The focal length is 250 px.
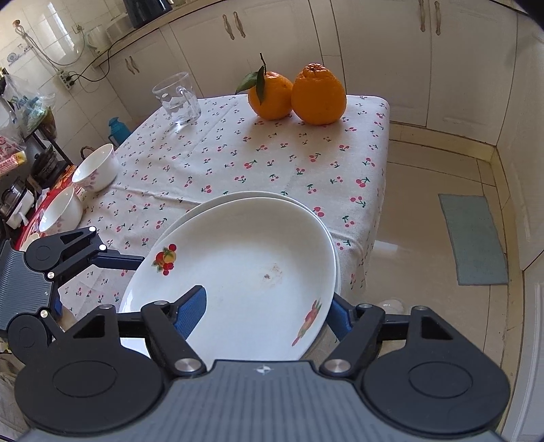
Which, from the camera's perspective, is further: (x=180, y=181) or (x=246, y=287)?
(x=180, y=181)

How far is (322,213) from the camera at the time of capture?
10.12 inches

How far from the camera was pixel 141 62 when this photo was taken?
120.4 centimetres

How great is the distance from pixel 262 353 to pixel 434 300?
0.73 meters

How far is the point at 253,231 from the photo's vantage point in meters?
0.20

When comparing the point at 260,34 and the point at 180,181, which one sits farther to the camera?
the point at 260,34

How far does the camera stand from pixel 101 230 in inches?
13.91

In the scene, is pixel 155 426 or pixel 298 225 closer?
pixel 155 426

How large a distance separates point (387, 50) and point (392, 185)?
563 millimetres

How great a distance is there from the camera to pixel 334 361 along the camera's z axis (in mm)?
59

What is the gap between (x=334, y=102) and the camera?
0.994 ft

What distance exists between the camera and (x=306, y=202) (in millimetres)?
273

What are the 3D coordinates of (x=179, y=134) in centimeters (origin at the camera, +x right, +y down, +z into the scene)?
(-16.5, -19.5, 45.4)

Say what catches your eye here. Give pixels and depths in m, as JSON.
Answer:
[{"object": "cherry-patterned tablecloth", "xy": [238, 163], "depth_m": 0.343}]

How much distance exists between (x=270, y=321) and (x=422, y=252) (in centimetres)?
78.1

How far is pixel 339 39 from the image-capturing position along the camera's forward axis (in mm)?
765

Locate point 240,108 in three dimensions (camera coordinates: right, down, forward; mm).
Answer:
(-43, -238, 442)

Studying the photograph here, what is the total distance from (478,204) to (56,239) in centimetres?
120.8
